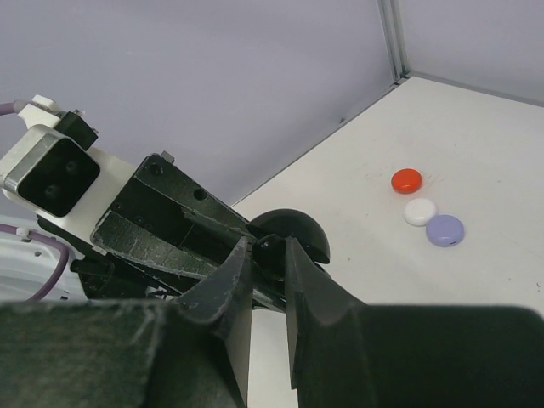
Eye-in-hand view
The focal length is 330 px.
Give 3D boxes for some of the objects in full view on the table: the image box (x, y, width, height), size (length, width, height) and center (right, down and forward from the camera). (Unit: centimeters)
1. purple round disc: [426, 215, 39, 32]; [4.8, 4.5, 1.8]; [24.8, 4.1, 47.2] cm
2. white round disc: [404, 198, 34, 28]; [4.6, 4.1, 1.7]; [23.0, 1.5, 51.1] cm
3. red round disc: [391, 168, 31, 26]; [4.7, 3.9, 2.2]; [22.9, -3.6, 55.9] cm

